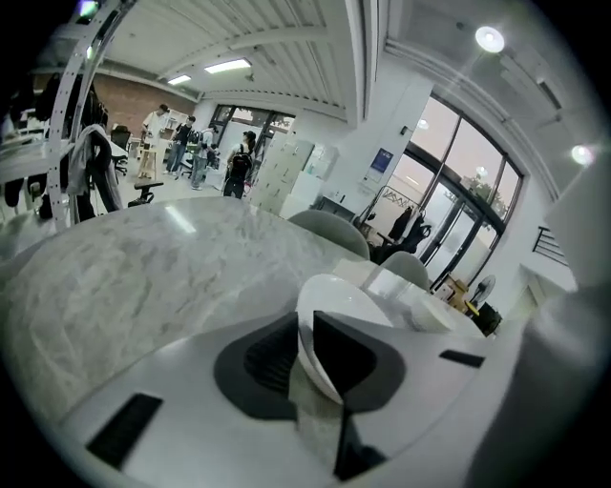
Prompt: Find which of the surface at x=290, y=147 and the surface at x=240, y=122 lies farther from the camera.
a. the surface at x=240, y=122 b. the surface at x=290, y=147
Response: a

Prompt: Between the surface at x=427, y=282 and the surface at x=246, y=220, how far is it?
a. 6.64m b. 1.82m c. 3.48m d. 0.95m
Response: d

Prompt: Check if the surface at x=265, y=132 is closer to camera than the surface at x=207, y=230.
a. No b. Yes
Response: a

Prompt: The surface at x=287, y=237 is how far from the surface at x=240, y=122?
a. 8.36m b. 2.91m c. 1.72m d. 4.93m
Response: d

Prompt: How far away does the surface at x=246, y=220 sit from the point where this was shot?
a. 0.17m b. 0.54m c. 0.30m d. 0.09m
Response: c

